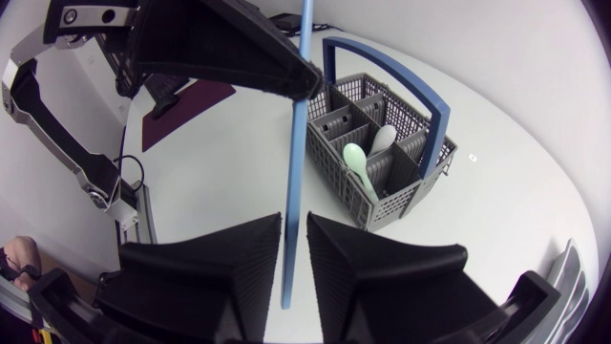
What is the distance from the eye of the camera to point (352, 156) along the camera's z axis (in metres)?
0.237

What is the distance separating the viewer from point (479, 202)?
11.04 inches

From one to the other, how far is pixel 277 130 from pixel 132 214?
369 millimetres

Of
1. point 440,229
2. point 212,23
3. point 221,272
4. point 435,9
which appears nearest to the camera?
point 221,272

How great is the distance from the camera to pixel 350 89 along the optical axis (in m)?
0.375

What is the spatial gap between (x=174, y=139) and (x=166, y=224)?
0.264 m

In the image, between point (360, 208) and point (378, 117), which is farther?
point (378, 117)

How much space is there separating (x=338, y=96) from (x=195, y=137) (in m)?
0.383

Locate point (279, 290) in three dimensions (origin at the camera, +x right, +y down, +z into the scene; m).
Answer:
(-0.025, 0.185, 0.272)

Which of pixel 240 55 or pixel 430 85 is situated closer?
pixel 240 55

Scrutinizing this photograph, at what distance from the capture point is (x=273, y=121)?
19.51 inches

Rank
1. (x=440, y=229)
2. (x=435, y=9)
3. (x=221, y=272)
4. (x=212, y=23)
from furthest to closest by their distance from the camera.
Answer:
(x=435, y=9) → (x=440, y=229) → (x=212, y=23) → (x=221, y=272)

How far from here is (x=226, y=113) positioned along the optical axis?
1.828 feet

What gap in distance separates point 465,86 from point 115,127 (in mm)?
3055

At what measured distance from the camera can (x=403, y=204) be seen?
10.19 inches

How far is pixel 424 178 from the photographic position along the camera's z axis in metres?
0.209

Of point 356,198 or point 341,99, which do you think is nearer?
point 356,198

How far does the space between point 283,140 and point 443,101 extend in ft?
1.103

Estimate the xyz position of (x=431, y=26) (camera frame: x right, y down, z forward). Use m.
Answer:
(0.409, -0.407, 0.468)

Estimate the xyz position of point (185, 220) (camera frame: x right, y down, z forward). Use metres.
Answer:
(-0.216, 0.115, 0.372)

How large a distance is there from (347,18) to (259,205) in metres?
0.820

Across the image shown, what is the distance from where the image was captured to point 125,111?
201.1 centimetres

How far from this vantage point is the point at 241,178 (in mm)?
410
